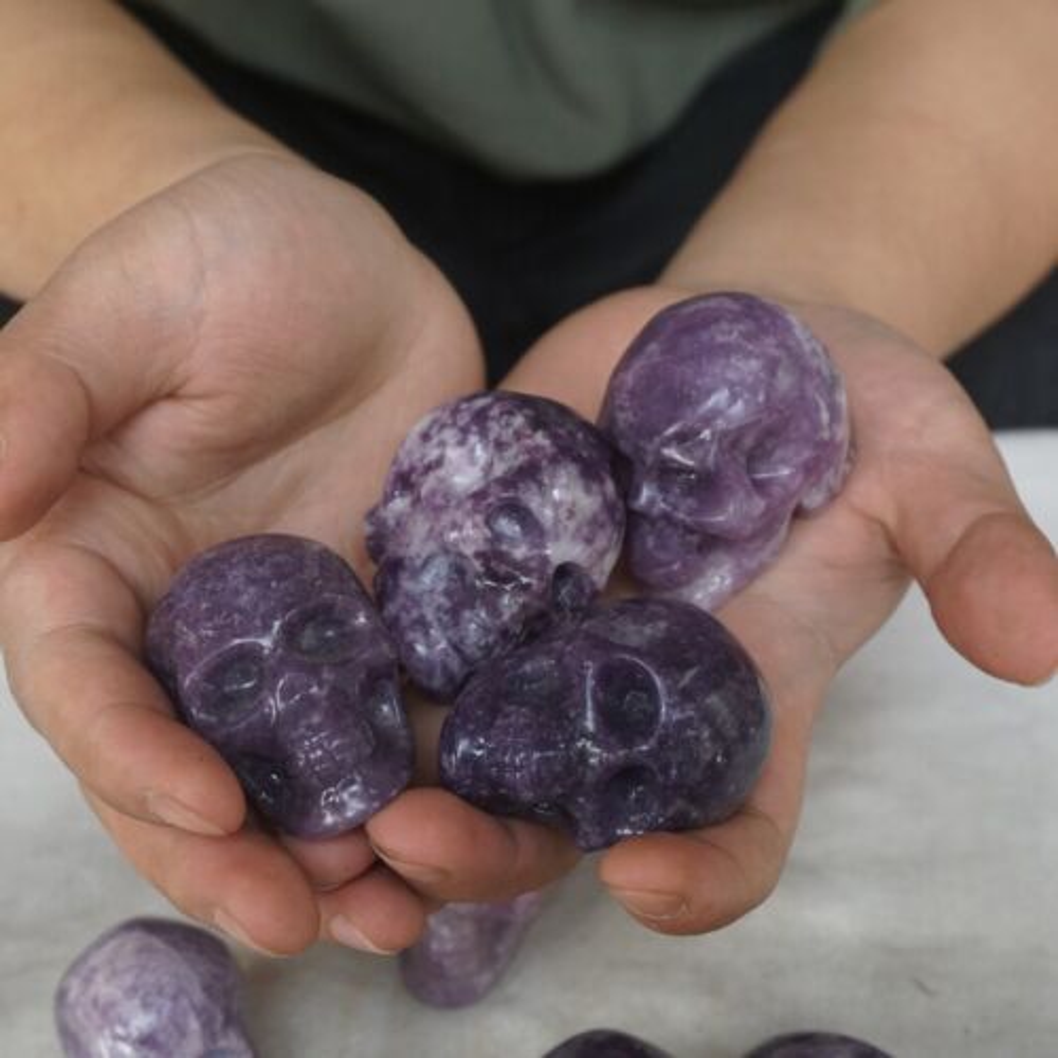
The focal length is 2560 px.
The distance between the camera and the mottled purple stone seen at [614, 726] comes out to 0.388 m.
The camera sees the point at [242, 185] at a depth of 0.449 m.
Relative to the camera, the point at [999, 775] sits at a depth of 0.508 m.
